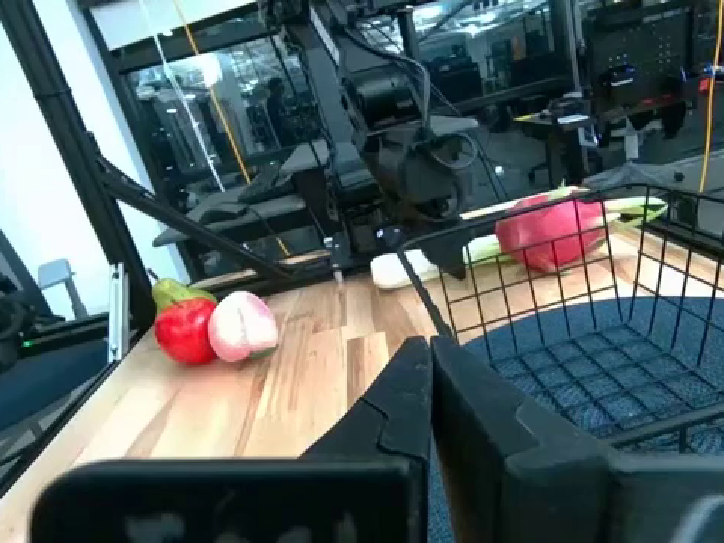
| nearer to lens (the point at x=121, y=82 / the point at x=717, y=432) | The point at x=717, y=432. |
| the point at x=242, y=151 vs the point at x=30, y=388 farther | The point at x=242, y=151. |
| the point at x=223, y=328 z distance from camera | 54 cm. |
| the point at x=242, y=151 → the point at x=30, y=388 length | 249 cm. |
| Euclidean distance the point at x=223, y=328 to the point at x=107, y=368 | 24 cm. |
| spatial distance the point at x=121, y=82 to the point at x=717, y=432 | 403 cm. |
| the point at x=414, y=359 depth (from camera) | 9 cm. |
